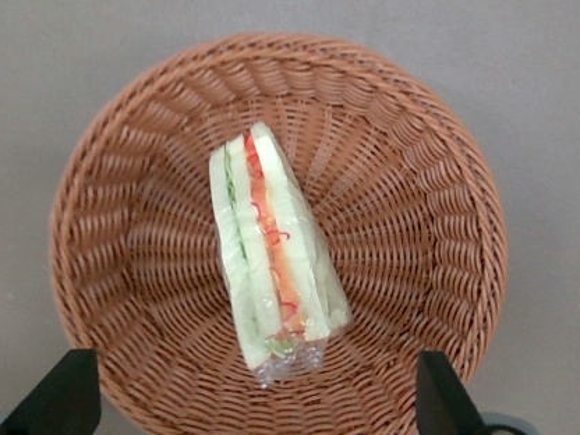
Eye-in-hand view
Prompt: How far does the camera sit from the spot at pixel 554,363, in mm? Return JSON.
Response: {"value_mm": 413}

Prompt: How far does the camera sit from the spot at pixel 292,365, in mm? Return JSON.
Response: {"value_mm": 281}

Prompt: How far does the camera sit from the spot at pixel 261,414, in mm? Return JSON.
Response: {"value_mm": 400}

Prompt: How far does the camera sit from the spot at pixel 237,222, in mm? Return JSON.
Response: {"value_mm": 317}

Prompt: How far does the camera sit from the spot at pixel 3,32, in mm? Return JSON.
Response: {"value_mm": 376}

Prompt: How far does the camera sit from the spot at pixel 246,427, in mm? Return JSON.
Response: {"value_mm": 393}

